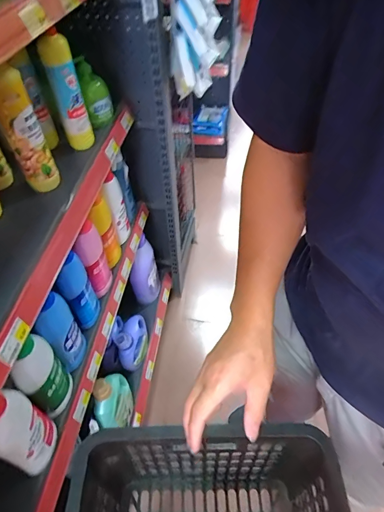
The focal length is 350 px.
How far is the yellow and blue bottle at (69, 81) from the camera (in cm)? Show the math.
Edge pixels: (48, 29), (88, 149)
Physical span ≈ 23.5 cm
Span in the image = sqrt((88 - 48)^2 + (149 - 29)^2) = 126 px
Depth = focal length * physical span / span in the image = 350 * 23.5 / 126 = 65.3 cm
